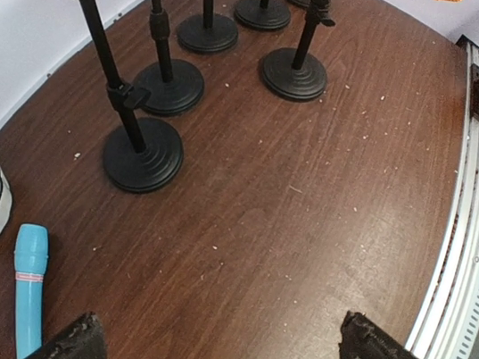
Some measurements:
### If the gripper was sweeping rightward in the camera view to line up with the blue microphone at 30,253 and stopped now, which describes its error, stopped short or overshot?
overshot

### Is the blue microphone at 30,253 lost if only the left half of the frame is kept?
no

